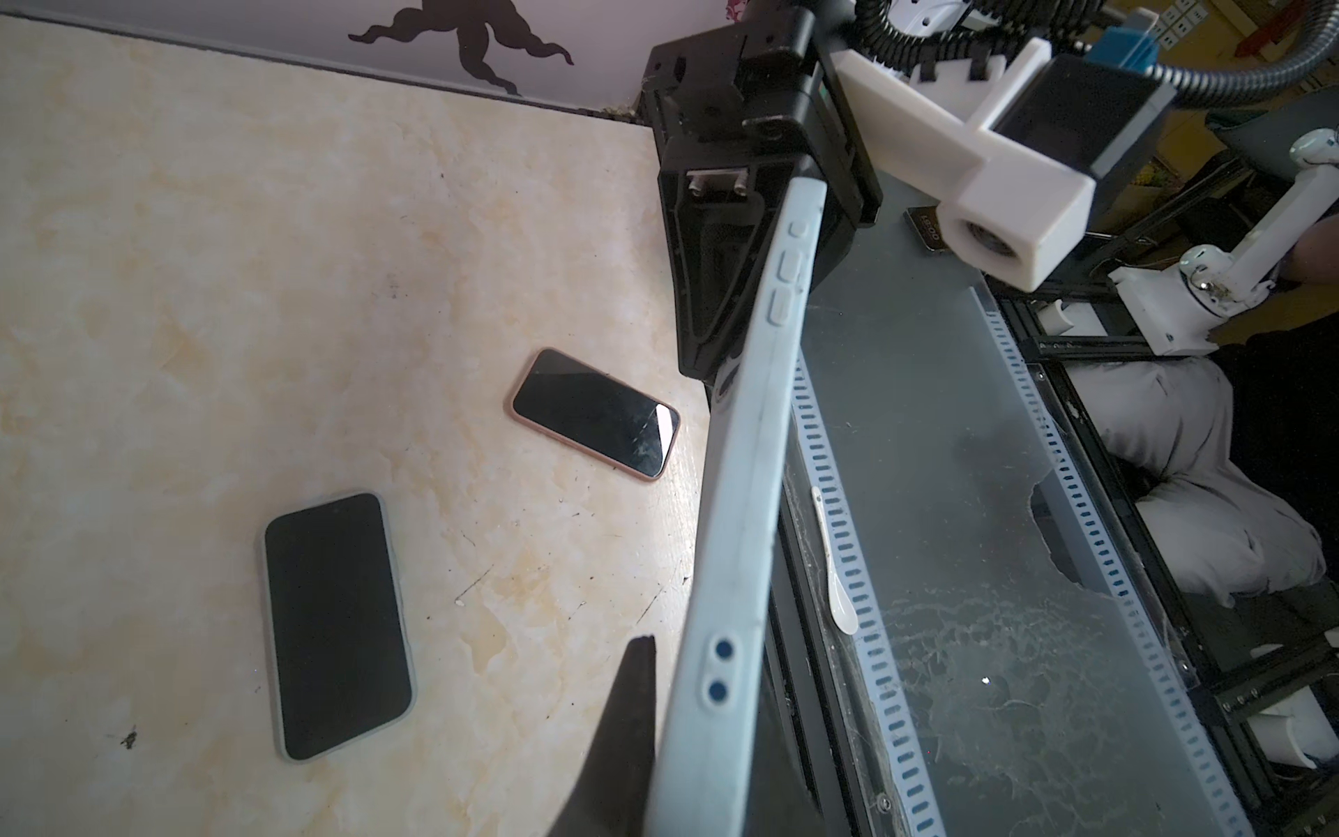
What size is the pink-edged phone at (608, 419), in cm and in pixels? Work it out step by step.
Real size ≈ 15.0 cm
Endpoints: (522, 378), (670, 449)
Size in the image = √((670 − 522)² + (449 − 378)²) = 164 px
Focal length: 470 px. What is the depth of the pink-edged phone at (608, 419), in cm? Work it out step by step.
Distance from the camera = focal length × real size ÷ size in the image = 470 × 15.0 ÷ 164 = 43.0 cm
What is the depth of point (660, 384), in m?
0.48
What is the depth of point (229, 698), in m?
0.29
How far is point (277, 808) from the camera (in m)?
0.28
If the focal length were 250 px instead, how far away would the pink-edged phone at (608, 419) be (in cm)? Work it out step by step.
Distance from the camera = focal length × real size ÷ size in the image = 250 × 15.0 ÷ 164 = 22.9 cm
